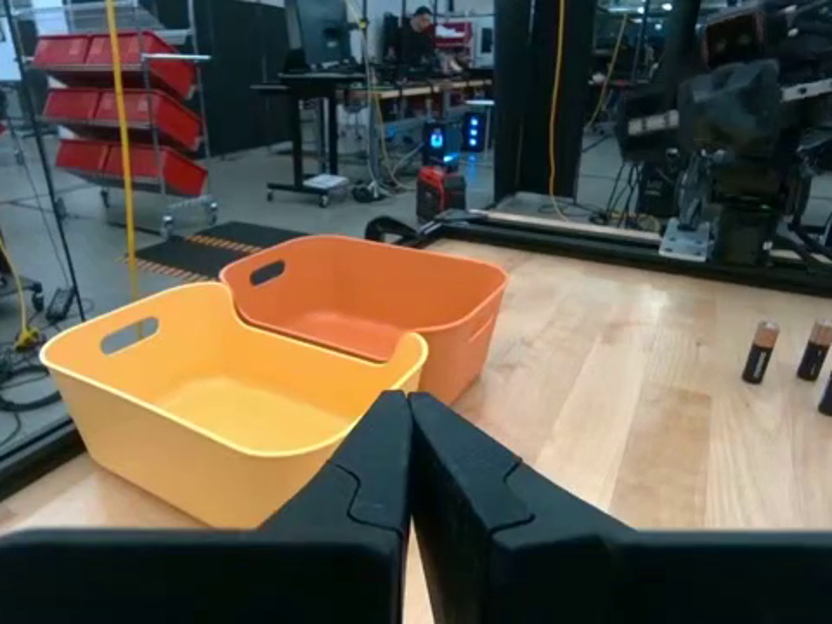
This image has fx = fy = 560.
If a tag for the gripper must sit beside it facing away from the small battery at [767, 331], should it go on the gripper's right or left side?
Left
After a pan to centre the small battery at [767, 331] that goes twice as far as needed, on which side of centre does the small battery at [767, 331] end up, left or right?
Left
